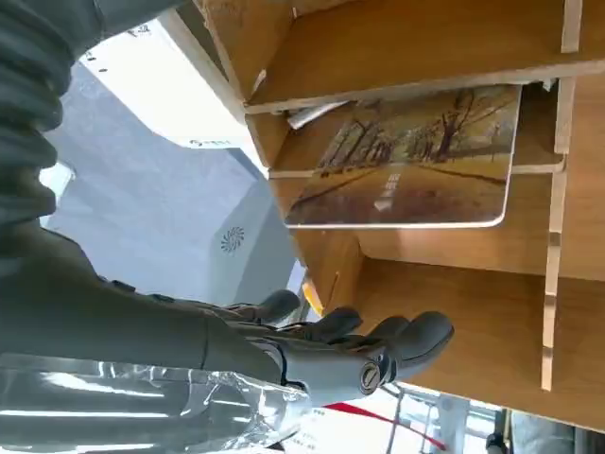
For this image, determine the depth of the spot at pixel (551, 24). 9.9 cm
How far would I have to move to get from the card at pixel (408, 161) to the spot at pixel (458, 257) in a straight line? 10.9 cm
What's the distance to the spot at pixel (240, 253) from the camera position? 121.5 cm
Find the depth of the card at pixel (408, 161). 10.7 cm
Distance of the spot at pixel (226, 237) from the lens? 129.3 cm
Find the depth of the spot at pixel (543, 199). 15.9 cm
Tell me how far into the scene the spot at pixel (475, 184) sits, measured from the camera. 9.0 cm
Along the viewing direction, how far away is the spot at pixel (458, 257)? 19.8 cm
